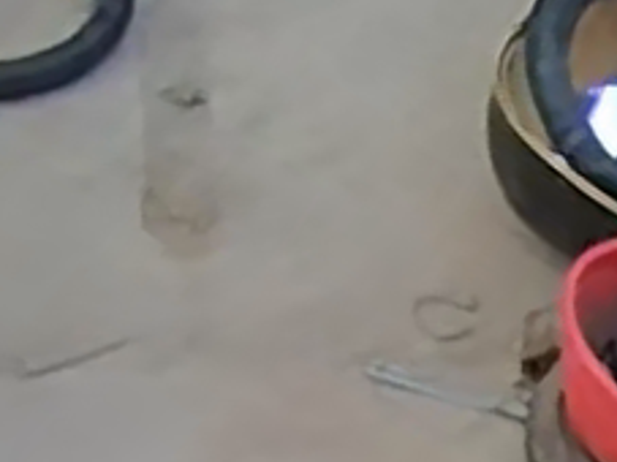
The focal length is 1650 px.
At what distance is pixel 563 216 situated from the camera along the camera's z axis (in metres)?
1.365

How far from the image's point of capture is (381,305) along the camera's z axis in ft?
4.588

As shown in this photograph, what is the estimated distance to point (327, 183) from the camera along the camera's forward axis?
151.1 centimetres

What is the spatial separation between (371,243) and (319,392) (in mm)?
182

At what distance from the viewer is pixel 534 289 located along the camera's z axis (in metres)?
1.378

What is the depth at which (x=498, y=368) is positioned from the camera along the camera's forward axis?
1344mm

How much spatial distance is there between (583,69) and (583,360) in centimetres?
41.6

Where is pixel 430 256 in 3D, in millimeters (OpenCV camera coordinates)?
(106, 22, 1419)

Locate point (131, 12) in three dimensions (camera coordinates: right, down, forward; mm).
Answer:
(-173, -216, 1651)

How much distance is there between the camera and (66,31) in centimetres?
164.6

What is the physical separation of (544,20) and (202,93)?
0.407m

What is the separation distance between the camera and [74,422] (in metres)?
1.321

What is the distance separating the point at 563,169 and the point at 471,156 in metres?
0.136

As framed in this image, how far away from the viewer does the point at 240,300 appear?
1.464 metres

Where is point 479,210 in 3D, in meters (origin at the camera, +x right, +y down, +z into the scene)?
(0.148, -0.018, 1.416)

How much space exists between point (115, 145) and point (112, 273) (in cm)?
13.0

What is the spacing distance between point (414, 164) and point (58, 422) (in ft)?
1.318

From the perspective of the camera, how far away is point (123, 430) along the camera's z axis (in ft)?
4.332
